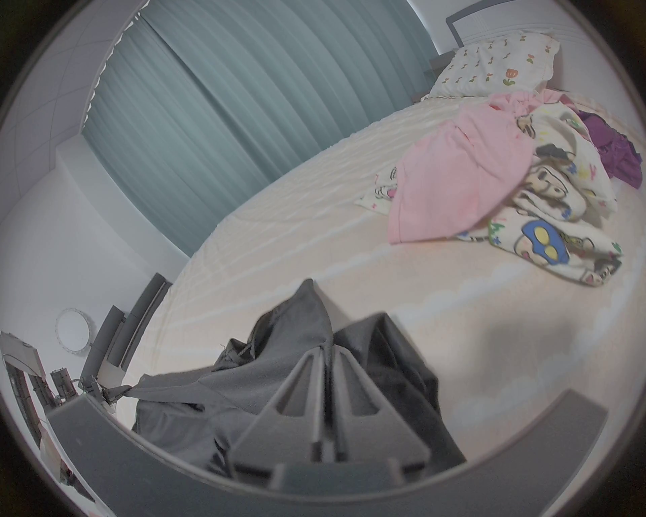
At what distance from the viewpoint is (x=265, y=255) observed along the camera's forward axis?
329 millimetres

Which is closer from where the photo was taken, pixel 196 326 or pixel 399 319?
pixel 399 319

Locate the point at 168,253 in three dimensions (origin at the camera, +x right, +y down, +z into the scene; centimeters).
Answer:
(-200.4, -6.8, 181.7)

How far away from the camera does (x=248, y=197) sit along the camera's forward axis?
59.32 inches

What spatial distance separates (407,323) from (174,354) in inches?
18.07

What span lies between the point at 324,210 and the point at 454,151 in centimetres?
22.9

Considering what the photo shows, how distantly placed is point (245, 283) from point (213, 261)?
0.366 meters

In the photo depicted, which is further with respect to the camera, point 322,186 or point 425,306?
point 322,186

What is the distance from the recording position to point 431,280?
127 mm

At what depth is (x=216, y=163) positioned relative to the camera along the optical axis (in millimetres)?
1269

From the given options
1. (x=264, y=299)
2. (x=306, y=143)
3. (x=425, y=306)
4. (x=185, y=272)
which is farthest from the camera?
(x=306, y=143)

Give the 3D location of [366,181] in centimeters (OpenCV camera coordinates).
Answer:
(8.3, -14.8, 31.0)

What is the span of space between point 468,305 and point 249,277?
1.030 feet

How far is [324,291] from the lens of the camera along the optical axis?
0.603ft

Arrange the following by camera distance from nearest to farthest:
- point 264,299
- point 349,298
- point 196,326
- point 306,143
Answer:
1. point 349,298
2. point 264,299
3. point 196,326
4. point 306,143

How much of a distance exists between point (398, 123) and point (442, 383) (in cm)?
77.2

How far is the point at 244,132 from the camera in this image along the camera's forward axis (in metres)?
1.103

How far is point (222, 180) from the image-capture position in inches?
54.52

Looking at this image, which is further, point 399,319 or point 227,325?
point 227,325

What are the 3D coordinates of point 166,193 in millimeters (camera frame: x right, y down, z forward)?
(-1695, -710, 1431)

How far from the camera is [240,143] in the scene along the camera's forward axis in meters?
1.161

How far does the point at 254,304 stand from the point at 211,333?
11.0 centimetres

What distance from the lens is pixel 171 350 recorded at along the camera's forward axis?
305 mm
